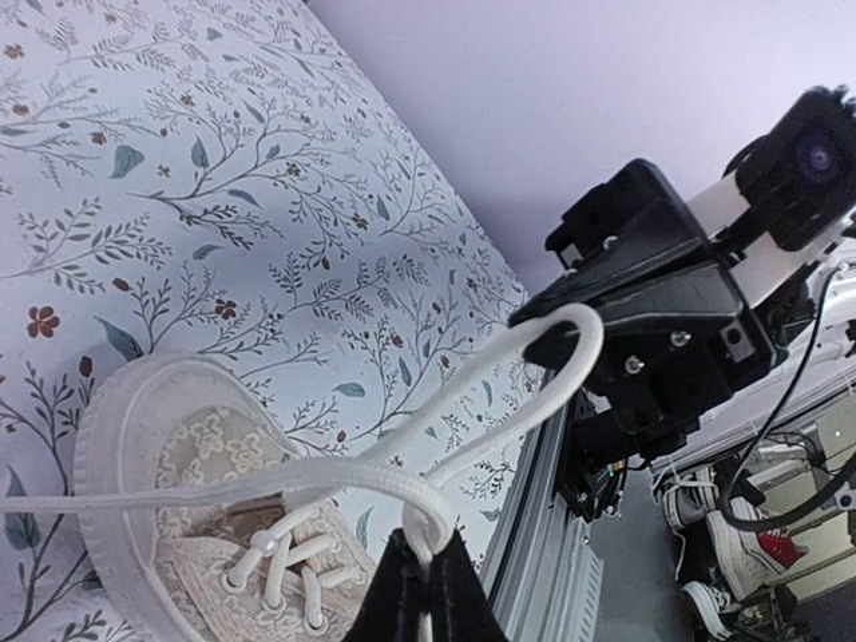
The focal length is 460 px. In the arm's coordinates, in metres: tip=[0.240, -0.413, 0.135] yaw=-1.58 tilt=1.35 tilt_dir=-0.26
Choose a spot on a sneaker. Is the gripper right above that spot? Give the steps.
Sneaker: pixel (245, 571)
Where the gripper would land: (266, 576)
Offset right in the image ≈ -0.006 m
Offset up in the image ≈ 0.000 m
Image right, in the arm's axes = (cos(yaw), sin(yaw)) = (cos(-1.58), sin(-1.58)) = (-0.009, -1.000)
Image up, in the arm's axes = (-sin(yaw), cos(yaw)) = (1.000, -0.009)
Move = offset right · image right + offset up · image up = -0.006 · (-0.009, -1.000) + 0.000 · (1.000, -0.009) = (0.000, 0.006) m
Goal = tip + move = (0.240, -0.413) + (0.000, 0.006) = (0.240, -0.407) m
Length of the move = √(0.000² + 0.006²) = 0.006 m
Lined up (within 0.02 m)? 0.006 < 0.02, so yes
